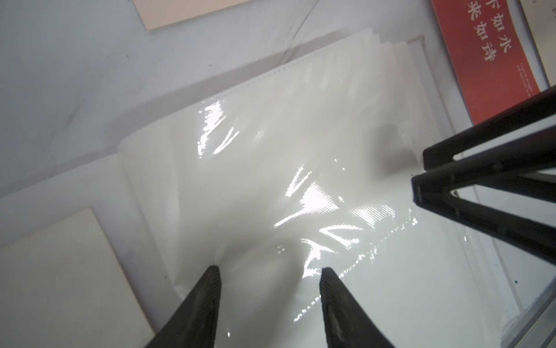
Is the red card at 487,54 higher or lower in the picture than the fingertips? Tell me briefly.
The red card at 487,54 is higher in the picture.
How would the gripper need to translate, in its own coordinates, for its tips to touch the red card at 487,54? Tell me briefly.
Move the gripper 7.7 inches right, 3.8 inches up and 5.6 inches forward.
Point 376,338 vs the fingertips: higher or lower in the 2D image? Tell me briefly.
In the 2D image, point 376,338 appears lower than the fingertips.
